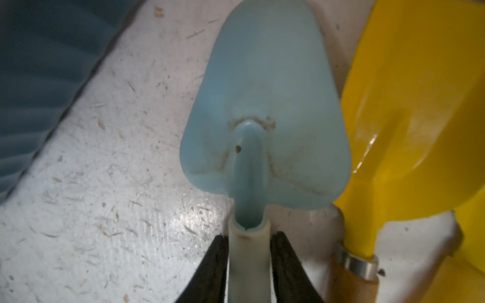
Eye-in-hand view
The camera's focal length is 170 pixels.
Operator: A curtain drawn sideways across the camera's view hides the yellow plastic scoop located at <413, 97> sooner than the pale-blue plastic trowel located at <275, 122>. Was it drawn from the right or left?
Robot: right
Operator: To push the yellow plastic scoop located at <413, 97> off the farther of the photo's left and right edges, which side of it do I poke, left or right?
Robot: right
